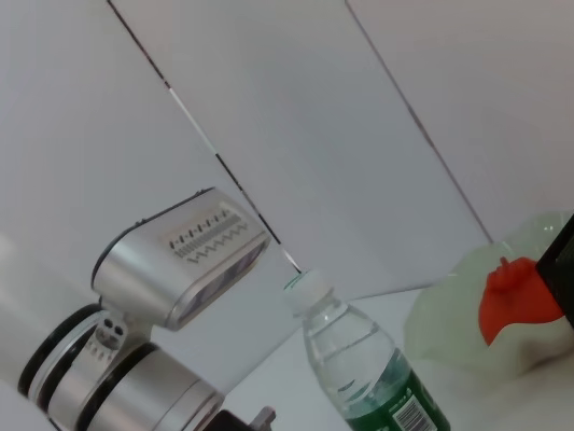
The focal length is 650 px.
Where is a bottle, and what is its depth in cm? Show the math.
Position in the image: (376, 402)
Endpoints: (336, 408), (405, 358)
Apparent size = √((405 - 336)² + (408 - 358)²) = 85 px
Physical size ≈ 5.8 cm
Distance from the camera = focal length × physical size / apparent size = 650 × 5.8 / 85 = 44.4 cm
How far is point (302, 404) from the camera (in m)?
0.750
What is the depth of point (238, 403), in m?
0.883
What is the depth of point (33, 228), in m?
0.855
